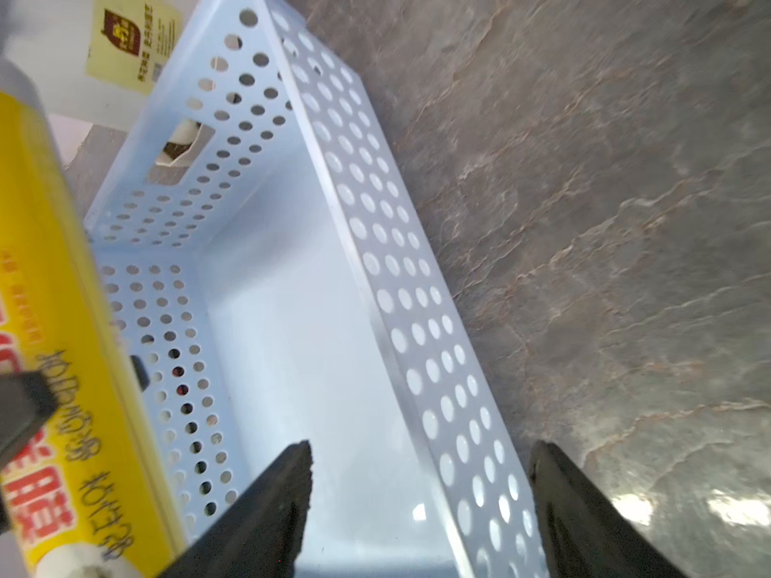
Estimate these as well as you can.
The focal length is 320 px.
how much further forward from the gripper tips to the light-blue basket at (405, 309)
That'd be 0.050 metres.
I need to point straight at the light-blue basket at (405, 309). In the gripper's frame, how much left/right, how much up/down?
It's 0.006 metres to the left and 0.021 metres up.
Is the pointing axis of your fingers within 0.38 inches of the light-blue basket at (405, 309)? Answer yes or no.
no
